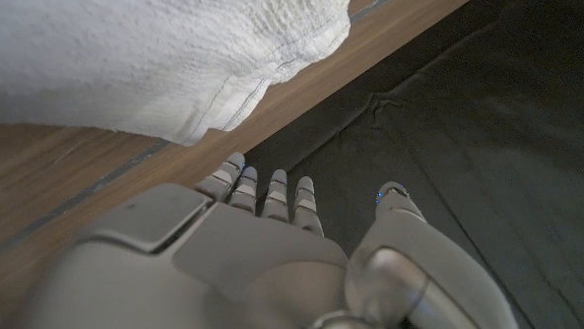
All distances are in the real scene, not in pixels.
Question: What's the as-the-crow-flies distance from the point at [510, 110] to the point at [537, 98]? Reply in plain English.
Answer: The 3D distance between the point at [510, 110] and the point at [537, 98] comes to 8 cm.

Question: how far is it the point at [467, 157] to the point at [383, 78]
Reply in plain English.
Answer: Straight-line distance, the point at [467, 157] to the point at [383, 78]: 27 cm.

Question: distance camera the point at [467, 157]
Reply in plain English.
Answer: The camera sees the point at [467, 157] at a depth of 52 cm.

